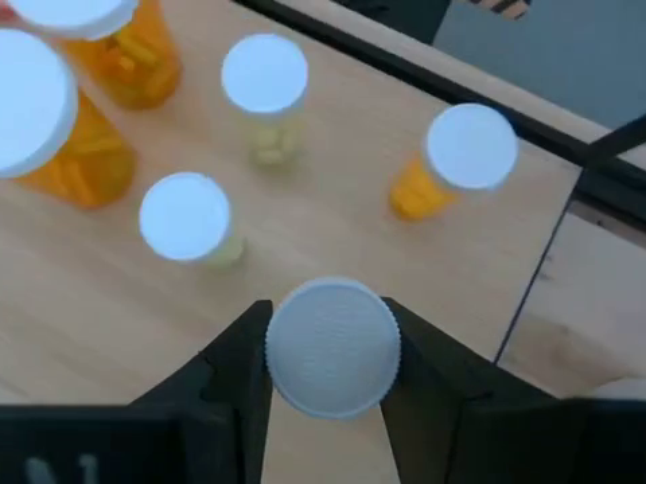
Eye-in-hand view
(1) With the camera turned upside down around its lens axis, which side of the small orange bottle seen at [464, 162] would the white cap seen at [333, 334] be on, left or right?
Solution: right
(2) If the gripper drifted off the white cap seen at [333, 334] and ended up over the small orange bottle seen at [464, 162], which way did it drift, left or right?
Solution: right
